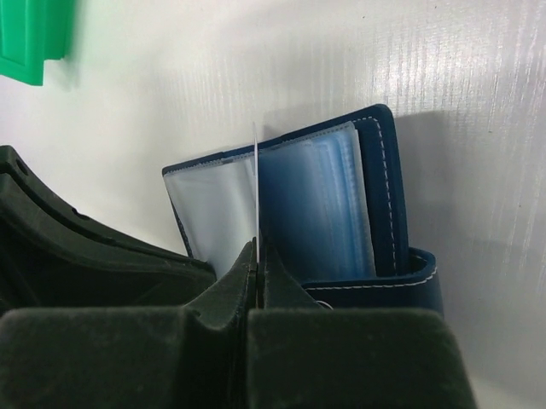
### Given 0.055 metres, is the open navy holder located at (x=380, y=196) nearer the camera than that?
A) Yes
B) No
B)

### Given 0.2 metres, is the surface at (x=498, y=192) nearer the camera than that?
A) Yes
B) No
A)

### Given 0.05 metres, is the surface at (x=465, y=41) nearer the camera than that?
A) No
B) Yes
A)

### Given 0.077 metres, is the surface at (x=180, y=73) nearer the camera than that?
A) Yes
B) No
B)

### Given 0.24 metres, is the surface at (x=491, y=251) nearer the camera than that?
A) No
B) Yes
B)

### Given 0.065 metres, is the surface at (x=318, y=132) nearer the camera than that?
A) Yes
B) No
B)

